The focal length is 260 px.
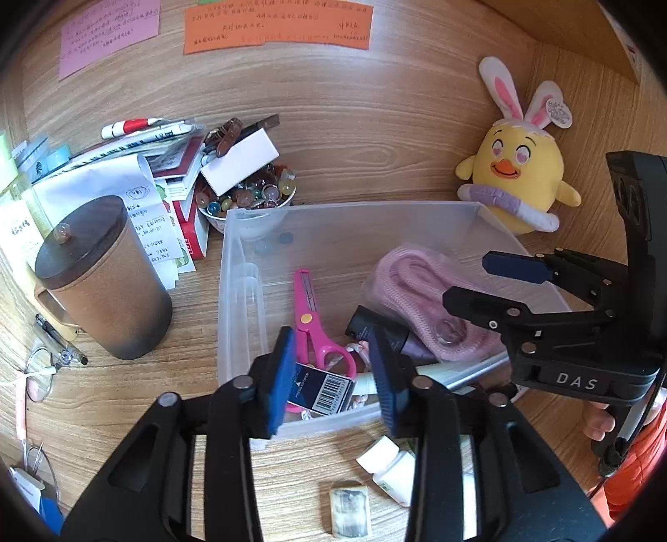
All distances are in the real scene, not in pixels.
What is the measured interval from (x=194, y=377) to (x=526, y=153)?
1.464 ft

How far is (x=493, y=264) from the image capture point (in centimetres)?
17.0

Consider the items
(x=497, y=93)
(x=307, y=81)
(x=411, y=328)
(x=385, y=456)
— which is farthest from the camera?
(x=497, y=93)

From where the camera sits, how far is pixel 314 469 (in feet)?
0.429

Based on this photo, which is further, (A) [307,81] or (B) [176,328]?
(A) [307,81]

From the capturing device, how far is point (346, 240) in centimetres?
23.2

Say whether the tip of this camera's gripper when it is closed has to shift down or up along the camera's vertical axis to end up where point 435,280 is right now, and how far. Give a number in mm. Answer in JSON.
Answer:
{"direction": "up", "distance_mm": 26}

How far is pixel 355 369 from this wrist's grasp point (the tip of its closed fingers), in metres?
0.044

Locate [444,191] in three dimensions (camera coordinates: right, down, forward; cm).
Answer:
(19.6, -13.8, 40.6)

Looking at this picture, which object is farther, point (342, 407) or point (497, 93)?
point (497, 93)

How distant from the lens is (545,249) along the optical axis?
12.84 inches

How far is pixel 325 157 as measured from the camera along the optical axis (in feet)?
1.017

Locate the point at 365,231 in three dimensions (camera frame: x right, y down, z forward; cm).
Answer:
(2.9, -3.5, 22.9)

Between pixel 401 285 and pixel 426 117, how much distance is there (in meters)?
0.263

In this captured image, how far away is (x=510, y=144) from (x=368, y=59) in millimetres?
220

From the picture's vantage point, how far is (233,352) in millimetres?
114

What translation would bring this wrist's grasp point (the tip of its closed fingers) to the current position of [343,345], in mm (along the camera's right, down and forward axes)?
(8, 26, 67)

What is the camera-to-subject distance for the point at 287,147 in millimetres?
286

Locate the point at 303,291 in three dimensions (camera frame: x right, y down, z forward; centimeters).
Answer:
(-2.6, 1.9, 22.0)

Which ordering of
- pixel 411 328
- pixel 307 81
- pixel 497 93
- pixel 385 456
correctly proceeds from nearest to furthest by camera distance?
pixel 385 456
pixel 411 328
pixel 307 81
pixel 497 93

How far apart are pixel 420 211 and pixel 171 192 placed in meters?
0.224

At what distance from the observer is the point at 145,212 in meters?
0.172

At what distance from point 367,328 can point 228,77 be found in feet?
0.937

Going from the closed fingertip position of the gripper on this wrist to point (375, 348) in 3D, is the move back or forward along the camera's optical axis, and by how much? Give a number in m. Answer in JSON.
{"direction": "back", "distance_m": 0.030}

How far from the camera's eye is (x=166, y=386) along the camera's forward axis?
0.155 m

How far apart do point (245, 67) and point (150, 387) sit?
0.320 metres

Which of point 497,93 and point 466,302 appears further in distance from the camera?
point 497,93
